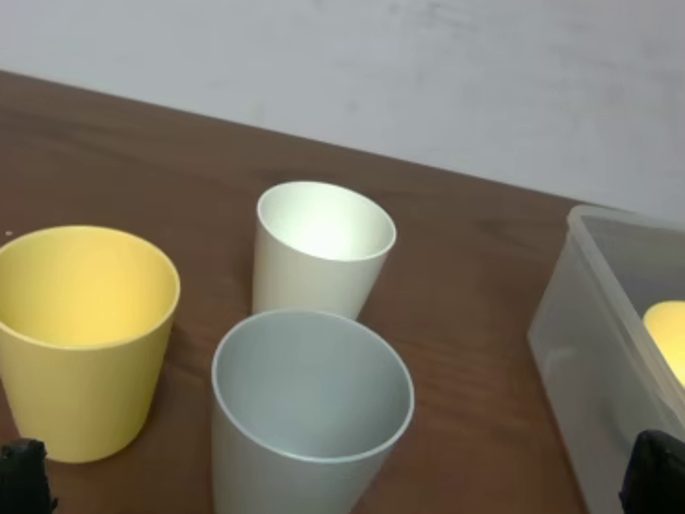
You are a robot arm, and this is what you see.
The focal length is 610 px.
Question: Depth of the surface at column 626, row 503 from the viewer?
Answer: 8.5 centimetres.

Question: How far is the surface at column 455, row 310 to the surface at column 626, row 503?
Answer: 34.2 centimetres.

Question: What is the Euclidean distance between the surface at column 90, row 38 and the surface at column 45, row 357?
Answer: 42.7 centimetres.

